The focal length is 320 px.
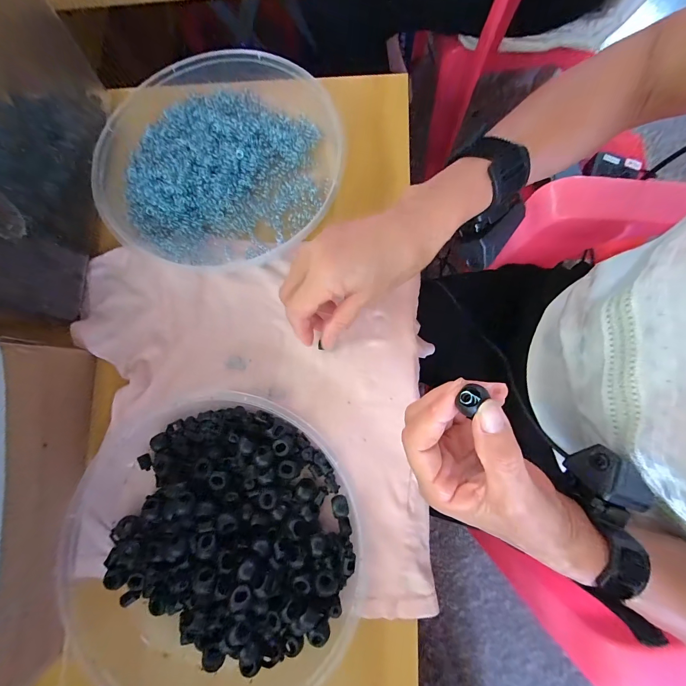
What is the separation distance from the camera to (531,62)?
59.1cm

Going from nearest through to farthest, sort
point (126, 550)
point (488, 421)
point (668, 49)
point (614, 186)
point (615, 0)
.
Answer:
point (488, 421) → point (668, 49) → point (126, 550) → point (614, 186) → point (615, 0)

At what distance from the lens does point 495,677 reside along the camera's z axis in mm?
661

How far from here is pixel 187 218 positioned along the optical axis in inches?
12.03

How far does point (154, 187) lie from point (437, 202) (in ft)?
0.867

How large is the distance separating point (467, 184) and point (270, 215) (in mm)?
181

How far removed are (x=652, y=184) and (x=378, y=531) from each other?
0.457 meters

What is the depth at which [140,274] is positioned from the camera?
31.0cm

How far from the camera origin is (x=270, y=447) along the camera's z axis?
0.264 metres

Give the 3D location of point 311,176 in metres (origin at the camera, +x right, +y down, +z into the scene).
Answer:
(-0.032, -0.166, 0.315)

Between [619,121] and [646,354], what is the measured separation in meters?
0.181

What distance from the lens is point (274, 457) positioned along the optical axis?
0.262m

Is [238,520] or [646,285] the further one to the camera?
[238,520]

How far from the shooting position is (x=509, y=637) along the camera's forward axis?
700 mm

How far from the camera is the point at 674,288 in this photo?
199 millimetres

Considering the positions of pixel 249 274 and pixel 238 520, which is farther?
pixel 249 274

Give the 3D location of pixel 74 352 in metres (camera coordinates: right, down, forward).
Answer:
(-0.242, 0.009, 0.284)

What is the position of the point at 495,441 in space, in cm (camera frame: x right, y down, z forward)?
(7.7, 5.0, 16.0)

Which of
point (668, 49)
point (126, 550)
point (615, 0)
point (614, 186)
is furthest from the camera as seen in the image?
point (615, 0)

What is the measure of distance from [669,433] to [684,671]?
10.24 inches

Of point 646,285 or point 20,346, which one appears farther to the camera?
point 20,346

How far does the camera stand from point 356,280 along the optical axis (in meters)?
0.224

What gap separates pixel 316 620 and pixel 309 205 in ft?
1.153
